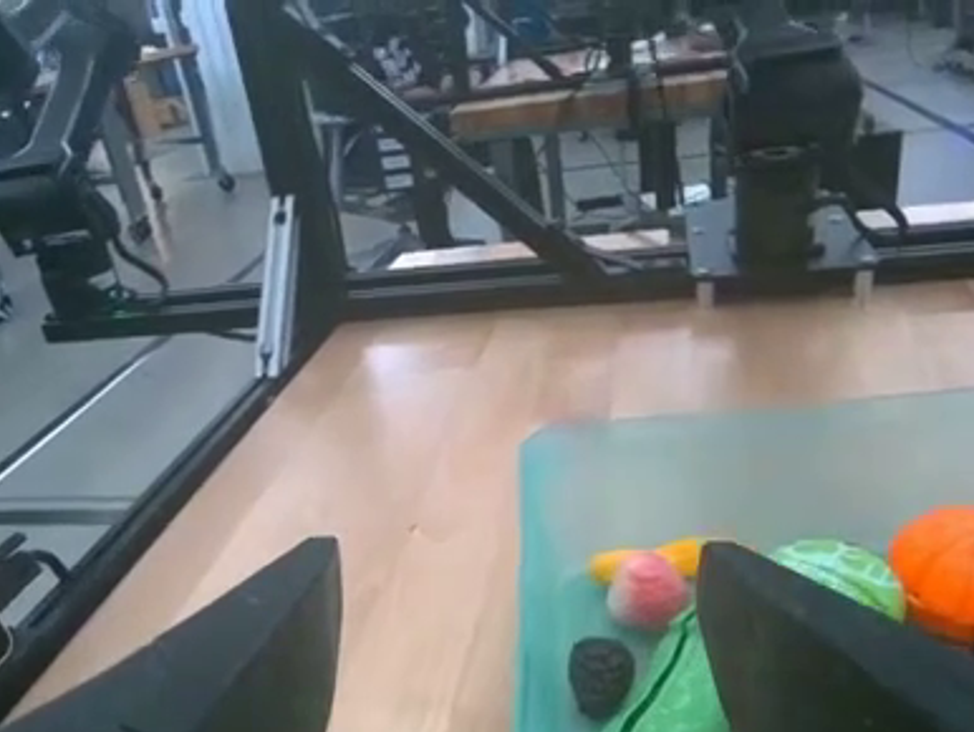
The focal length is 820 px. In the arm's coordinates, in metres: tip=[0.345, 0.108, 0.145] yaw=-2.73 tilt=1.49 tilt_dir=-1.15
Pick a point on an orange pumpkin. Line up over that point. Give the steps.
Orange pumpkin: pixel (972, 559)
Going straight down, the gripper lands: below the picture
Offset right in the picture ≈ 0.151 m
Offset up in the picture ≈ 0.143 m
Picture right, in the arm's axes = (cos(yaw), sin(yaw)) = (cos(-2.73), sin(-2.73)) = (-0.916, -0.400)
Picture up, in the arm's axes = (-sin(yaw), cos(yaw)) = (0.400, -0.916)
Move = offset right · picture right + offset up · picture up = 0.151 · (-0.916, -0.400) + 0.143 · (0.400, -0.916) = (-0.081, -0.191) m
Goal = tip + move = (0.345, 0.108) + (-0.081, -0.191) = (0.264, -0.083) m
Distance to move = √((-0.081)² + (-0.191)²) = 0.207 m
Lined up before the move (within 0.02 m)? 0.207 ≥ 0.02, so no
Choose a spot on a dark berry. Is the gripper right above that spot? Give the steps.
Dark berry: pixel (601, 657)
Going straight down, the gripper lands: below the picture
Offset right in the picture ≈ 0.021 m
Offset up in the picture ≈ 0.134 m
Picture right, in the arm's axes = (cos(yaw), sin(yaw)) = (cos(-2.73), sin(-2.73)) = (-0.916, -0.400)
Picture up, in the arm's axes = (-sin(yaw), cos(yaw)) = (0.400, -0.916)
Move = offset right · picture right + offset up · picture up = 0.021 · (-0.916, -0.400) + 0.134 · (0.400, -0.916) = (0.034, -0.131) m
Goal = tip + move = (0.345, 0.108) + (0.034, -0.131) = (0.379, -0.023) m
Distance to move = √(0.034² + (-0.131)²) = 0.135 m
Lined up (within 0.02 m)? 0.135 ≥ 0.02, so no
